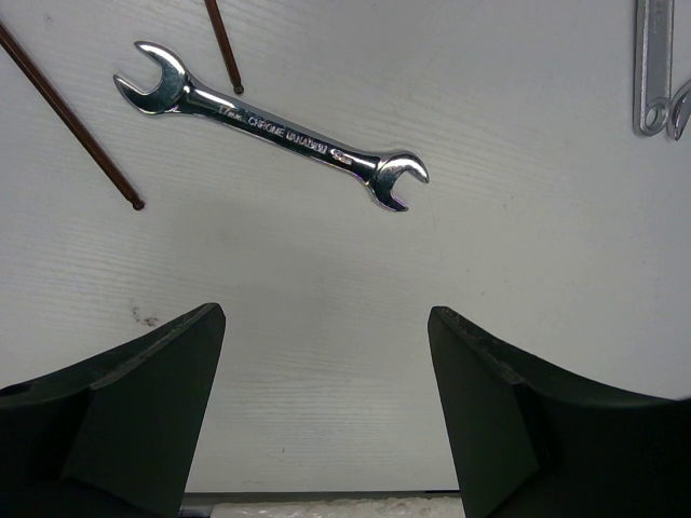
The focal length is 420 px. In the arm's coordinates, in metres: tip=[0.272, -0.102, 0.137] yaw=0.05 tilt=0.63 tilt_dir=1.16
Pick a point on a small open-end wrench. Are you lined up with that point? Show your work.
Small open-end wrench: pixel (178, 94)
Where the gripper would land if it went straight down: (273, 232)
Error right in the image ≈ -0.046 m
Error up in the image ≈ 0.078 m
Image right, in the arm's axes = (cos(yaw), sin(yaw)) = (cos(0.05), sin(0.05)) = (0.999, 0.050)
Image up, in the arm's axes = (-sin(yaw), cos(yaw)) = (-0.050, 0.999)
Move = error right × image right + error up × image up = -0.046 × (0.999, 0.050) + 0.078 × (-0.050, 0.999) = (-0.050, 0.076) m
Goal = tip + move = (0.272, -0.102) + (-0.050, 0.076) = (0.222, -0.026) m
Distance to move = √((-0.050)² + 0.076²) = 0.091 m
Lined up (within 0.02 m)? 0.091 ≥ 0.02, so no
